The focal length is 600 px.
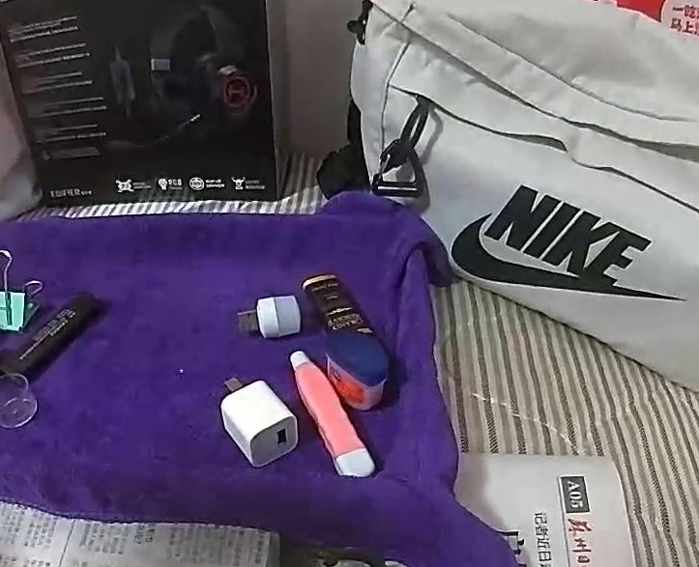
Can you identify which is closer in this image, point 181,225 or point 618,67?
point 618,67

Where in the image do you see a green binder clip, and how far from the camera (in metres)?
(4,303), 0.349 metres

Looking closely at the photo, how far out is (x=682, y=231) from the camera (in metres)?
0.29

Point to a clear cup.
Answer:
(12,403)

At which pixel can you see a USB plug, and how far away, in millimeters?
(276,316), 335 millimeters

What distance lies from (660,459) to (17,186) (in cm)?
52.9

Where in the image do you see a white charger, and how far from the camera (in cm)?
(258, 432), 26.1 cm

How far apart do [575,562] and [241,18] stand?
1.281 feet

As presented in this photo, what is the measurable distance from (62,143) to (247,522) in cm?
35.9

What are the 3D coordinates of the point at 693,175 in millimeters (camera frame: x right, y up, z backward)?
(196, 73, -297)

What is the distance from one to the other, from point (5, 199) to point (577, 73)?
0.46 metres

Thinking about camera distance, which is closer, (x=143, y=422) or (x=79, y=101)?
(x=143, y=422)

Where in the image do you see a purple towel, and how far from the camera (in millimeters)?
[163, 363], 328 millimeters

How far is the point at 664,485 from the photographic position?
0.28 meters

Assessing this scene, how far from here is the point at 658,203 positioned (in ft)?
0.99

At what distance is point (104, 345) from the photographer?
1.112 ft

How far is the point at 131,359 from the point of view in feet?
1.08

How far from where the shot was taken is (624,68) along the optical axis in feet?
1.09

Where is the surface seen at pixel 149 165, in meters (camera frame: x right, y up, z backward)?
(-0.159, 0.102, -0.463)

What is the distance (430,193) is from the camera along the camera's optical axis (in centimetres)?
37.0

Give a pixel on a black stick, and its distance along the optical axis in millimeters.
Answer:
(56, 334), 332 millimeters

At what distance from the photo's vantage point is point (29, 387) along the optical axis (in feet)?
1.01

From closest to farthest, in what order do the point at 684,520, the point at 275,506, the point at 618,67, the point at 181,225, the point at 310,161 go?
the point at 275,506 → the point at 684,520 → the point at 618,67 → the point at 181,225 → the point at 310,161
